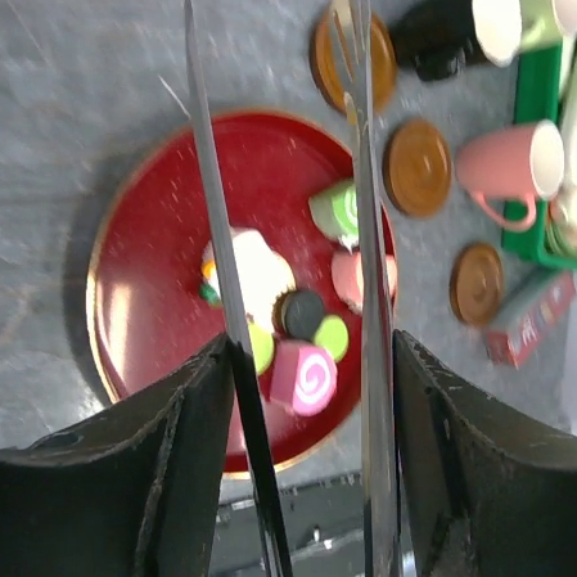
Q: How far ahead of your fingertips is the wooden coaster located at column 418, row 158, counting only the way the gripper faces?
1) 15 inches
2) 23 inches
3) 35 inches
4) 10 inches
A: 1
Q: Quick one: fingertip distance to the black mug?
1) 60 inches
2) 8 inches
3) 31 inches
4) 16 inches
A: 4
Q: State whether the wooden coaster located at column 418, row 158 appears left or right of the gripper.
1) left
2) right
A: 2
